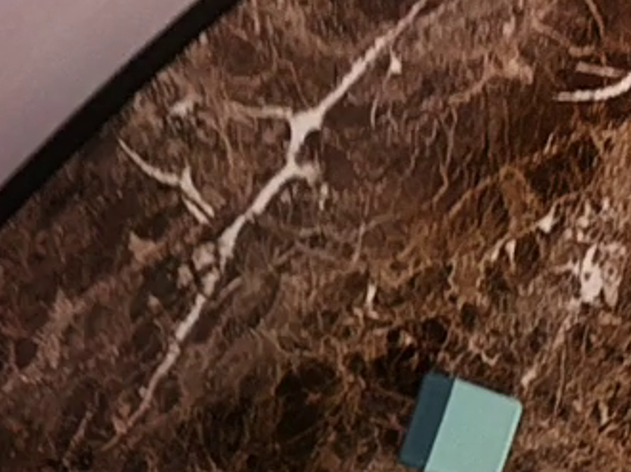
(1) Find the depth of the spot at (x=429, y=297). Use m. Roughly is fine.
Solution: around 0.30 m
(2) How far into the scene is the spot at (x=459, y=299), counting from the camera? Use m. Roughly is fine.
Solution: around 0.30 m
(3) How far away from the viewer does the spot at (x=218, y=169) sit? Use m. Roughly is fine.
Solution: around 0.33 m
(4) I'd like the distance from the camera to the spot at (x=324, y=90). Use m. Roughly is fine.
Solution: around 0.34 m
(5) From the camera, how far is the spot at (x=442, y=178)? Use m. Roughly is fine.
Solution: around 0.32 m
(6) Compute the norm of the vector from the spot at (x=324, y=90) to the spot at (x=429, y=297). Use m. Roughly is fine.
Solution: around 0.12 m
